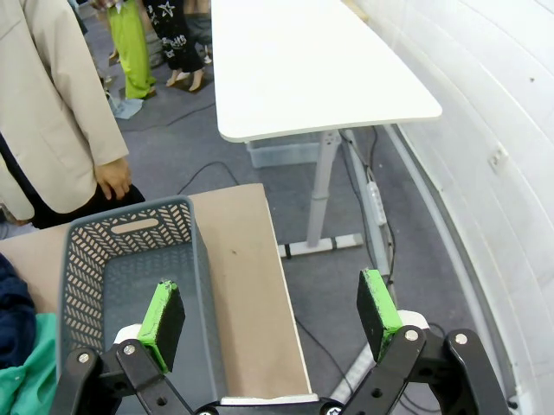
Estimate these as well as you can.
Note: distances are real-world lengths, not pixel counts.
Operator: how far away is the spot at x=468, y=135 from the spot at x=478, y=182
Answer in a sentence.
Robot: A string stretched from the spot at x=478, y=182 to the spot at x=468, y=135 would measure 0.22m.
Operator: how far away is the spot at x=482, y=234 from the spot at x=361, y=214
Answer in a sentence.
Robot: A string stretched from the spot at x=361, y=214 to the spot at x=482, y=234 would measure 0.64m.
Operator: how far away is the spot at x=459, y=335 from the spot at x=334, y=90
Answer in a sentence.
Robot: A string stretched from the spot at x=334, y=90 to the spot at x=459, y=335 would measure 0.79m.
Operator: please estimate depth for the spot at x=459, y=335
Answer in a sentence.
Robot: The distance between the lens and the spot at x=459, y=335 is 0.08m.
Operator: Are the camera and the spot at x=468, y=135 separated by more than 2m? (Y/N)
Robot: N
Operator: Depth to the spot at x=280, y=337, please. Answer in a sentence.
Robot: In camera coordinates, the spot at x=280, y=337 has a depth of 0.45m.
